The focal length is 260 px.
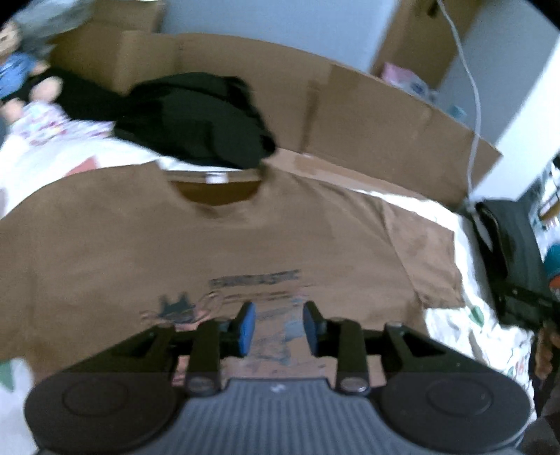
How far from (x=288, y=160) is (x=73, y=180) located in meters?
0.41

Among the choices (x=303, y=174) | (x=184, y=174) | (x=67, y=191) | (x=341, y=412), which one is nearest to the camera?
(x=341, y=412)

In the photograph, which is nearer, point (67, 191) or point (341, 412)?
point (341, 412)

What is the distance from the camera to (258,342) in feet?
0.93

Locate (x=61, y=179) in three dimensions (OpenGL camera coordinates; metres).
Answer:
(-0.302, 0.094, -0.259)

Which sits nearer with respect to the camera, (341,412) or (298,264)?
(341,412)

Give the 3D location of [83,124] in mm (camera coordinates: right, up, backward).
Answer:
(-390, 243, -369)

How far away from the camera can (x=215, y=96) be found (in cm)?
39.6

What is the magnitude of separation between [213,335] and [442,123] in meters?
0.55

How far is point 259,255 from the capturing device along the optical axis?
34.3 centimetres

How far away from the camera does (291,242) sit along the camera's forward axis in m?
0.37

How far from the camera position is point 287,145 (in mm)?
534

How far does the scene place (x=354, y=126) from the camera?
0.46 m

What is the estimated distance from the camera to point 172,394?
54mm

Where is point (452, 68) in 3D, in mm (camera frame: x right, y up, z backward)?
(536, 549, -522)

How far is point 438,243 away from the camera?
0.45 meters

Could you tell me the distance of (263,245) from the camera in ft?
1.16

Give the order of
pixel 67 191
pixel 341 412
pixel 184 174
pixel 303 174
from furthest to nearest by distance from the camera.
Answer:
1. pixel 303 174
2. pixel 184 174
3. pixel 67 191
4. pixel 341 412

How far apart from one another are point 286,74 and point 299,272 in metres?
0.36

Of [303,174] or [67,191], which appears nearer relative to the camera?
[67,191]

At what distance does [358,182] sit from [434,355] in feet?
1.67

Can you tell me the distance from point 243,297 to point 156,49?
0.49 m

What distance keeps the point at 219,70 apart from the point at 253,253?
0.37m
